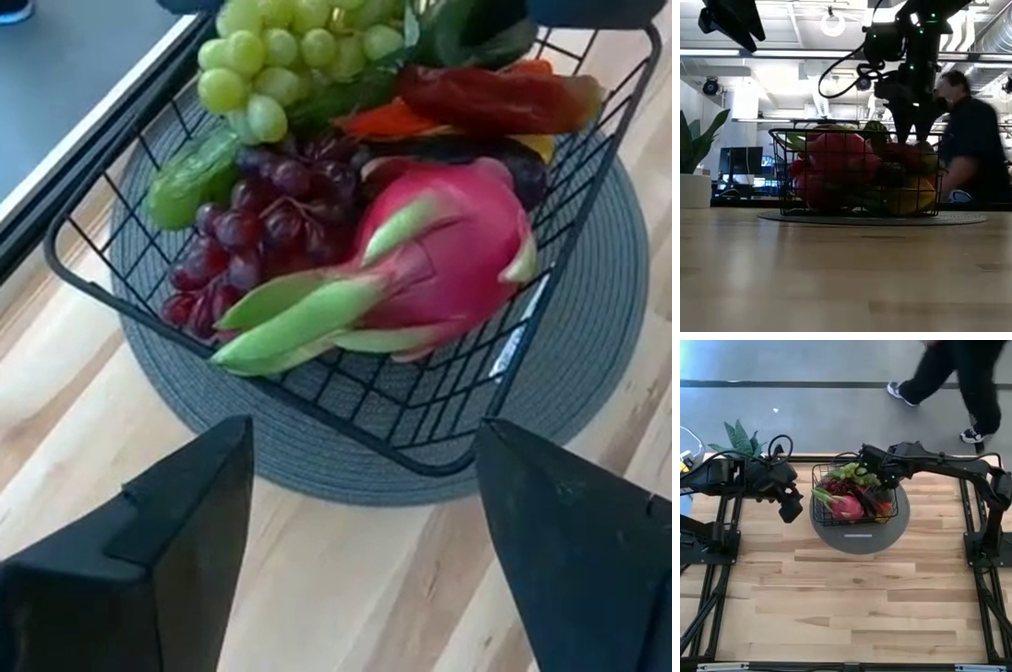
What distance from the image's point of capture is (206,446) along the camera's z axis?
89 millimetres

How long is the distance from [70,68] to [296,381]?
5.159ft

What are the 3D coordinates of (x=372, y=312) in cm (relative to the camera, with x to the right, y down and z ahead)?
(1.6, -1.0, 27.0)

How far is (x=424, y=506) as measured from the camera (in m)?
0.361

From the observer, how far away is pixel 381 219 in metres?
0.274

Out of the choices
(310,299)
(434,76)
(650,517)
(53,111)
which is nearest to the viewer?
(650,517)

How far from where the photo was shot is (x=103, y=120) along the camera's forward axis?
0.429 meters

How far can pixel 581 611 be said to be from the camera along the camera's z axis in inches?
2.91

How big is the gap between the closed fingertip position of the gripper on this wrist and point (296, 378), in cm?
27.8

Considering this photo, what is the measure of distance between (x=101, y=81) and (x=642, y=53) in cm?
146.2

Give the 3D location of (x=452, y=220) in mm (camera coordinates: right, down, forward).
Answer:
(51, -50, 267)

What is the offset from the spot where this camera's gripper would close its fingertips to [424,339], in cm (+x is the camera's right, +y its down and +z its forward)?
(3.3, -1.9, 17.2)

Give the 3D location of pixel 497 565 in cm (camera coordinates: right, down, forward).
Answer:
(9.4, 13.3, 35.1)

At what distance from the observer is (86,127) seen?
0.435 meters

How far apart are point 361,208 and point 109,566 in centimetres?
25.7

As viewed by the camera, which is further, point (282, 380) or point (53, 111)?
point (53, 111)

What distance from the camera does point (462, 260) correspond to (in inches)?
10.63

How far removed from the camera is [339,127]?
0.997ft

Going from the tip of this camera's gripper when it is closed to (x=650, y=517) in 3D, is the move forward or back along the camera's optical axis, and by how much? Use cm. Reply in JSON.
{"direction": "back", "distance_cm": 4.0}

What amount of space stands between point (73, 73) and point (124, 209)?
4.662 feet

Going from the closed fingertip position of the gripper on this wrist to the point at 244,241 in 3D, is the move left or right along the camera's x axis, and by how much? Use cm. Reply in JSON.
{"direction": "left", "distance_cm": 4.9}

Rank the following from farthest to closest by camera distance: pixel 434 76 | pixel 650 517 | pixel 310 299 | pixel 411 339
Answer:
pixel 434 76 > pixel 411 339 > pixel 310 299 > pixel 650 517

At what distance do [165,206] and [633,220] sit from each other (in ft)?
1.049

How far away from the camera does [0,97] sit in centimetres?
155.2

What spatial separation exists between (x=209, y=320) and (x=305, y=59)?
134 millimetres

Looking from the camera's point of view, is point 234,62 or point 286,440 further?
point 286,440

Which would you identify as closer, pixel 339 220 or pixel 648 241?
pixel 339 220
